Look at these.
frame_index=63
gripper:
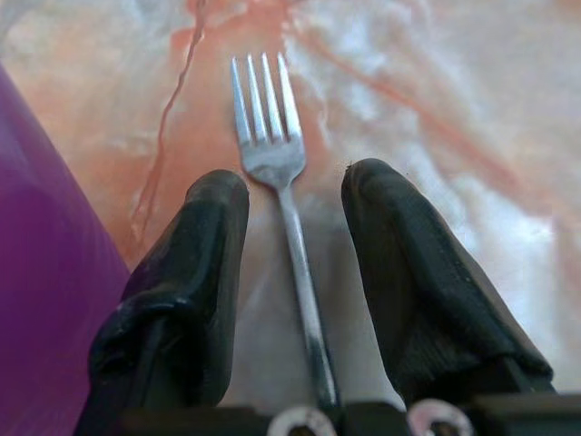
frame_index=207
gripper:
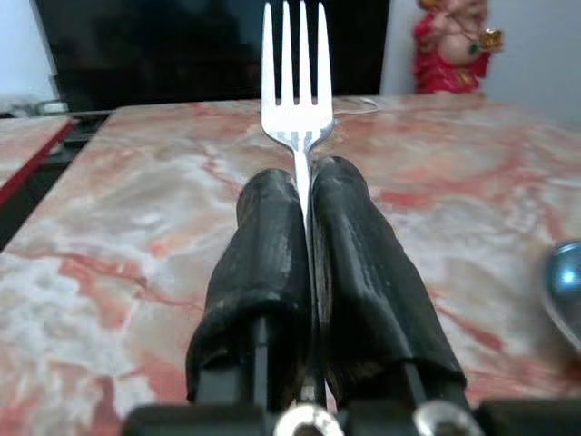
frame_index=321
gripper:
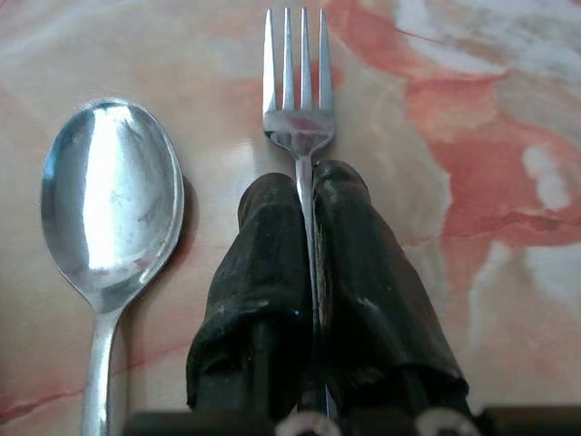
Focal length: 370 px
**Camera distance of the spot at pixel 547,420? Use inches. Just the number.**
2.9

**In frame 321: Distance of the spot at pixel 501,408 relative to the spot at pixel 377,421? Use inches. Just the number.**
1.0

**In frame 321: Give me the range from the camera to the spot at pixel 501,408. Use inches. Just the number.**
2.6

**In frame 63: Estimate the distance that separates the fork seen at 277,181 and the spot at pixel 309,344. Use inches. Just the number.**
2.2

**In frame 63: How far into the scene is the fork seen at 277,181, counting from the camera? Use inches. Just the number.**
5.0

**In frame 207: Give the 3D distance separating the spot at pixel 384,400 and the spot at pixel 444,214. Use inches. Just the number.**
13.8

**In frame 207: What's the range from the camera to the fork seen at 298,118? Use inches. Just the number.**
4.7

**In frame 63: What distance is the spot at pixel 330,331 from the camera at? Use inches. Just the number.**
3.7

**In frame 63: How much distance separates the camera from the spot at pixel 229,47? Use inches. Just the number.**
6.8

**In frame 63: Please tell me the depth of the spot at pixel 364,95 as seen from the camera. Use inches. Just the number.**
5.8

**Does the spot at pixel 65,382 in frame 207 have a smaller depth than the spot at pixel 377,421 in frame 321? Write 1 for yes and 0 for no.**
0

